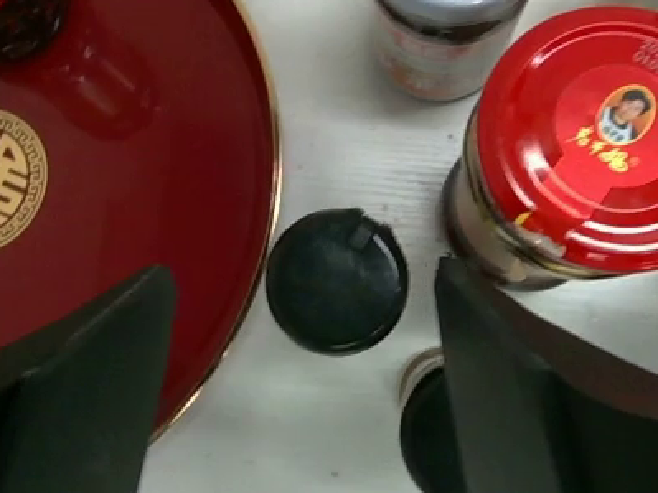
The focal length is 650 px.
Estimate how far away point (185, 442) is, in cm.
27.8
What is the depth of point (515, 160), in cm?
15.1
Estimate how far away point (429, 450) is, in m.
0.169
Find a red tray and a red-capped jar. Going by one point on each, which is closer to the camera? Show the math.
Red tray: pixel (147, 104), depth ≈ 30.7 cm
Red-capped jar: pixel (612, 159), depth ≈ 15.0 cm
Depths: 15.0 < 30.7
Closer to the camera: red-capped jar
